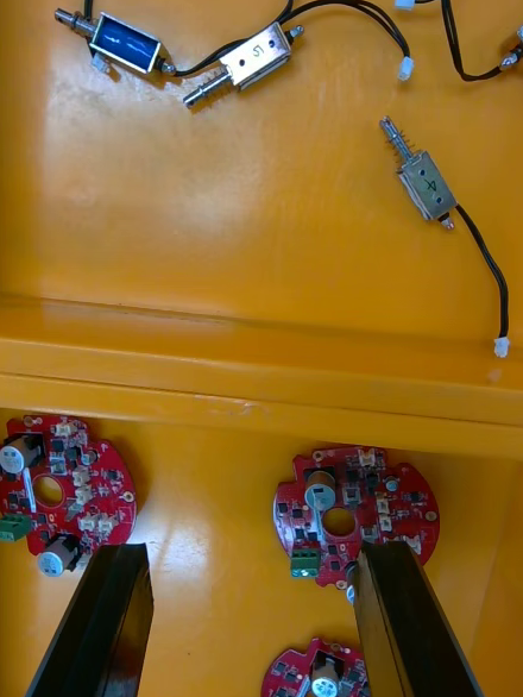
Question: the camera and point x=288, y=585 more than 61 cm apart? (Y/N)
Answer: N

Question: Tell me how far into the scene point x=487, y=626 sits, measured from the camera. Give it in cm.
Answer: 27.9 cm

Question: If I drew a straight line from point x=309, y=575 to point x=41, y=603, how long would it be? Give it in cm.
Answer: 17.3 cm

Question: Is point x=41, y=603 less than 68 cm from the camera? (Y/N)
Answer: Y

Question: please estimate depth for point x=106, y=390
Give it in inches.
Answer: 7.5 in

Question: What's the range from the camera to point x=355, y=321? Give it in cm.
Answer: 24.6 cm

